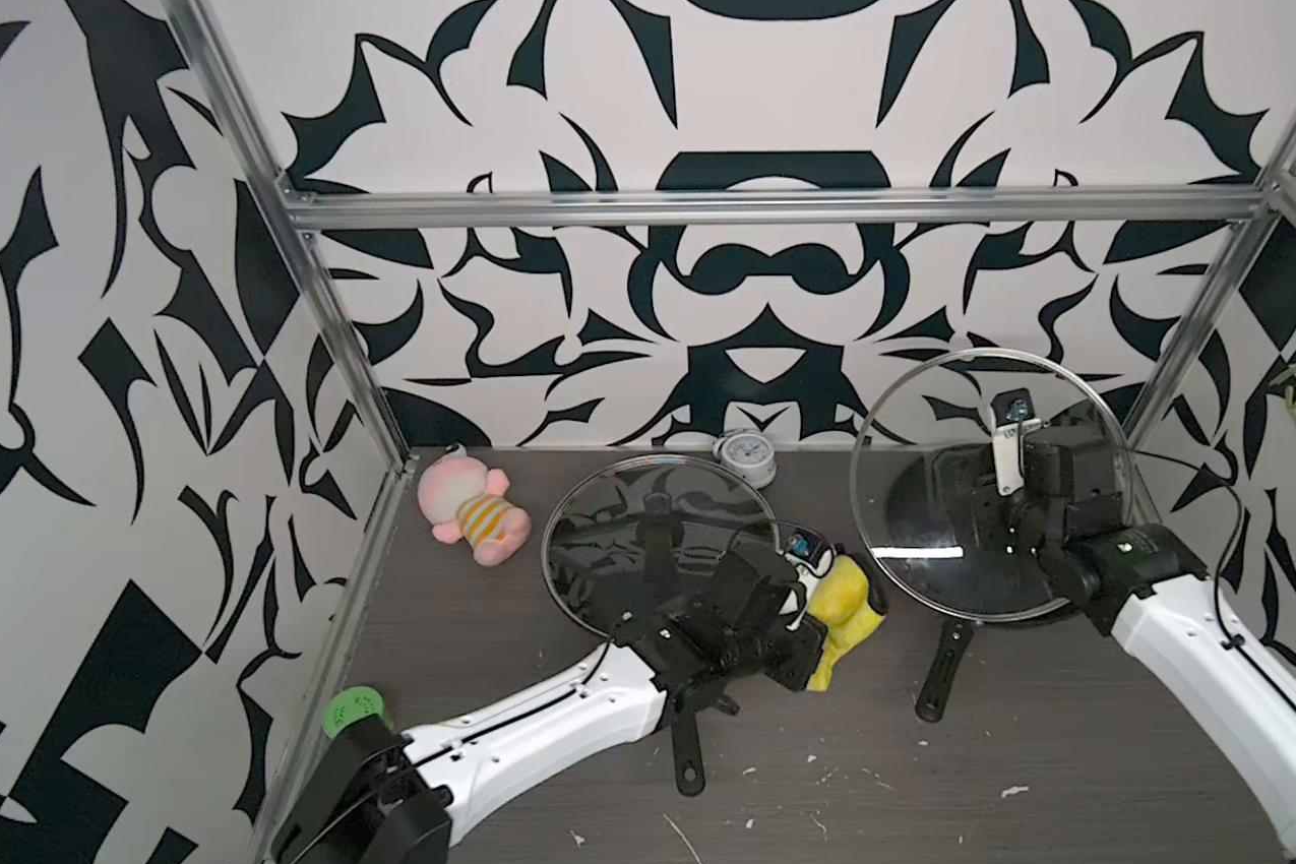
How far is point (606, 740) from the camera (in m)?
0.541
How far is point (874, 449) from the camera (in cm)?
126.5
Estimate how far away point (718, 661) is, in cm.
62.4
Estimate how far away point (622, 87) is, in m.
0.857
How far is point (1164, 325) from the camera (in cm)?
111.6
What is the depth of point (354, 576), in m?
1.138
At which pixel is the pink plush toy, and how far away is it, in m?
(467, 500), 1.080 m
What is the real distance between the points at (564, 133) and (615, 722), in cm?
69.9
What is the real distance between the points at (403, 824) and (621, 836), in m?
0.476
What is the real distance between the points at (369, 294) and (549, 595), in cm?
49.1
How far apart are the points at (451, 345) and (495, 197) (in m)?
0.246
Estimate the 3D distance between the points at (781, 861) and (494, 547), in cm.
55.0
